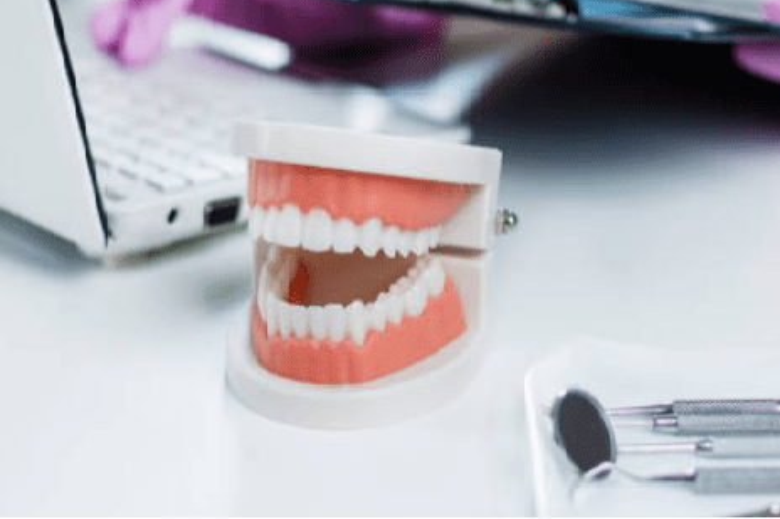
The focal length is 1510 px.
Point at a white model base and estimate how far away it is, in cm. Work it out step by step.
Position in the image: (347, 397)
Opposite edges: (232, 390), (474, 373)
Apparent size = sqrt((474 - 232)^2 + (390 - 373)^2) = 243 px
Physical size ≈ 6.2 cm
Depth = focal length * physical size / apparent size = 1510 * 6.2 / 243 = 38.5 cm
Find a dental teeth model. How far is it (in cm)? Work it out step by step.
Position in the image: (360, 271)
Opposite edges: (333, 425), (387, 136)
Apparent size = sqrt((387 - 333)^2 + (425 - 136)^2) = 294 px
Physical size ≈ 7.5 cm
Depth = focal length * physical size / apparent size = 1510 * 7.5 / 294 = 38.5 cm
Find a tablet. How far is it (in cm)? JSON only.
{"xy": [563, 2], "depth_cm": 52.0}
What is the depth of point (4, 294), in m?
0.430
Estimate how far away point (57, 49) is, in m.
0.397
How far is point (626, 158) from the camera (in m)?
0.557
